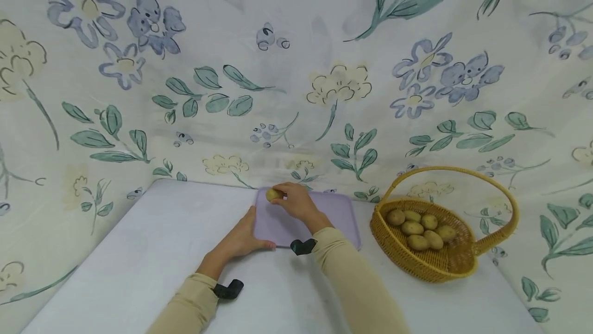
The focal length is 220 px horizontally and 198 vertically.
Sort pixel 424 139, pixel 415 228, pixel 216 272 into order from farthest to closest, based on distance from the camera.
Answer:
pixel 415 228
pixel 424 139
pixel 216 272

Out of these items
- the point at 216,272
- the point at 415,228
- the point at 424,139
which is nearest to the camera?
the point at 216,272

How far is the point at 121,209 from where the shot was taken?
1.872 ft

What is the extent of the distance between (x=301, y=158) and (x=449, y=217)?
46.9 cm

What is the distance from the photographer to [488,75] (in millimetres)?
434

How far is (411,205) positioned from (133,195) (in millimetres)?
790

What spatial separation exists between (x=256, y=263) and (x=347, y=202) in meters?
0.373

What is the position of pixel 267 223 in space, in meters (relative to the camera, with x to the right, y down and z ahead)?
(-0.096, 0.170, 0.599)

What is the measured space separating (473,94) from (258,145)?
1.627 ft

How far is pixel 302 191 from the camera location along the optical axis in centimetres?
53.2

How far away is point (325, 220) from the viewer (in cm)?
49.4

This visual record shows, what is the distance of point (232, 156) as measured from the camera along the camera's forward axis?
60.9 centimetres

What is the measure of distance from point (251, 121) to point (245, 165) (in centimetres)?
16.0

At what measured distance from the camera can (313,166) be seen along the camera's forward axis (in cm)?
62.7

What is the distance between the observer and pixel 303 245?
0.455 m

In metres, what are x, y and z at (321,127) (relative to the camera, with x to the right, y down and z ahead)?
(0.045, -0.107, 0.531)

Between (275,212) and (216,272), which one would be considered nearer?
(216,272)

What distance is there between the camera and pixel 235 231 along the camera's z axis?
502mm

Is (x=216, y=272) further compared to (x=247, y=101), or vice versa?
(x=247, y=101)

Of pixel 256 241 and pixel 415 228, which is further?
pixel 415 228

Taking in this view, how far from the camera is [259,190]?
2.258ft

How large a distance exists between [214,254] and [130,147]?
13.60 inches

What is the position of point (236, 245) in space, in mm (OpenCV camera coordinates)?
(-141, 185, 470)
